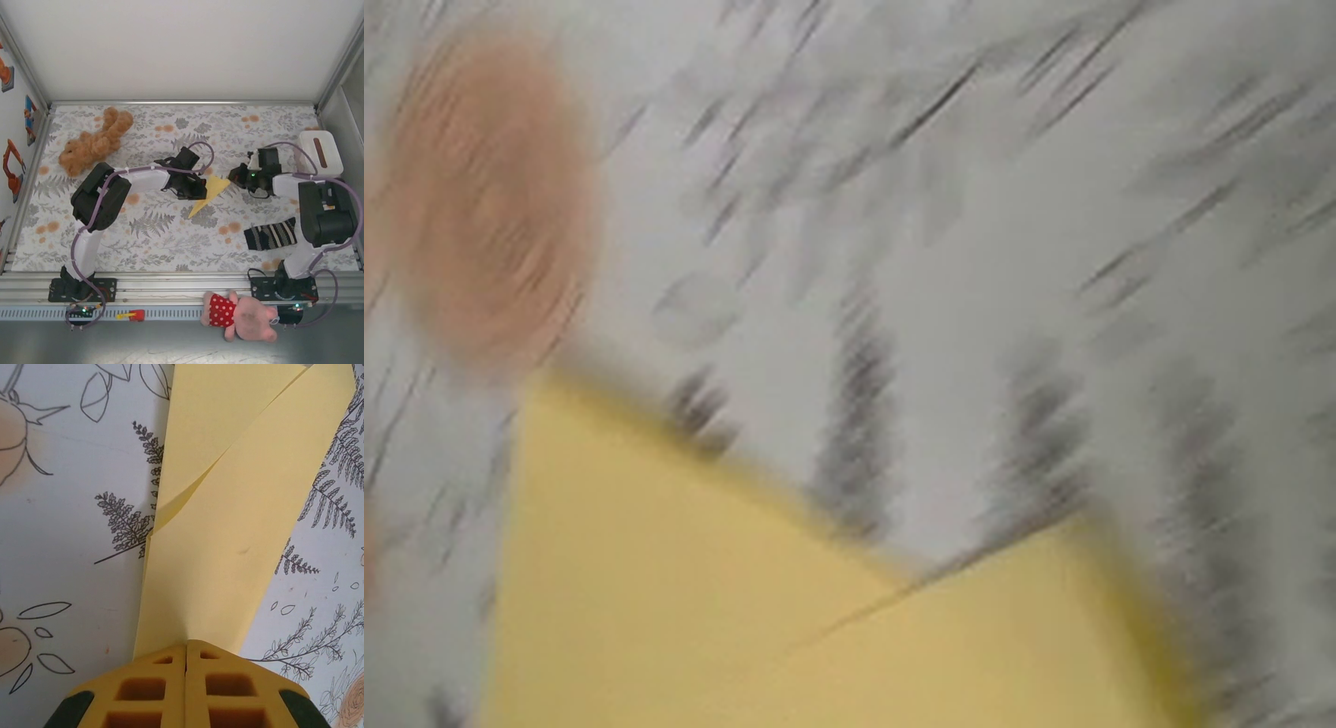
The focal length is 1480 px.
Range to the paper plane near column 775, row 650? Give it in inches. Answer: 5.4 inches
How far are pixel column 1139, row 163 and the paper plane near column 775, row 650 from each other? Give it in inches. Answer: 2.2 inches
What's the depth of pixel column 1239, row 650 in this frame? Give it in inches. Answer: 4.3 inches
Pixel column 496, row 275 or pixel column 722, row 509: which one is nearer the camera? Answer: Pixel column 722, row 509
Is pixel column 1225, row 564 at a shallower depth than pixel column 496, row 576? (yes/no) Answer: Yes
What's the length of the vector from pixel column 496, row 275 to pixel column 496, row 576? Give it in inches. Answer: 1.4 inches
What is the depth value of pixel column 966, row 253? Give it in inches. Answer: 4.8 inches
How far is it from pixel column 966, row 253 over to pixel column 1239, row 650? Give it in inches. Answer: 1.5 inches
